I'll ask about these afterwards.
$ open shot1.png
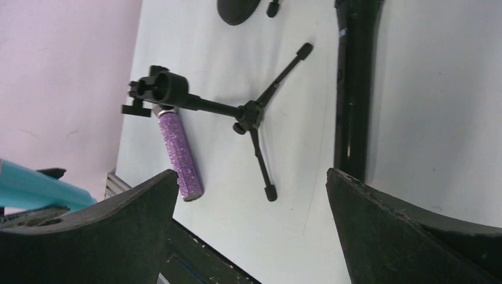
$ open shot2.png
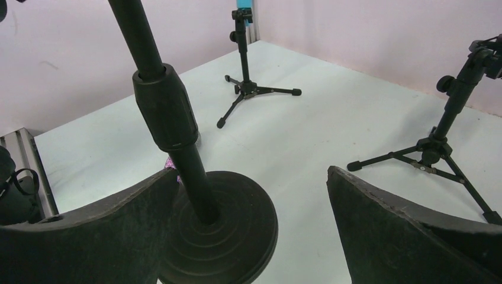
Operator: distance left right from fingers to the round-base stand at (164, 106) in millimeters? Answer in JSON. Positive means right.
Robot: {"right_mm": -41}
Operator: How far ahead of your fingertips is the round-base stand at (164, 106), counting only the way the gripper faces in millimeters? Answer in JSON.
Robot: {"value_mm": 9}
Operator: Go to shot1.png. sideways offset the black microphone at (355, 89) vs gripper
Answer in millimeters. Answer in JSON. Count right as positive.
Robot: {"right_mm": 105}
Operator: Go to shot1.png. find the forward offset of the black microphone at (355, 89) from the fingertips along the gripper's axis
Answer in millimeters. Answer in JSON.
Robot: {"value_mm": 127}
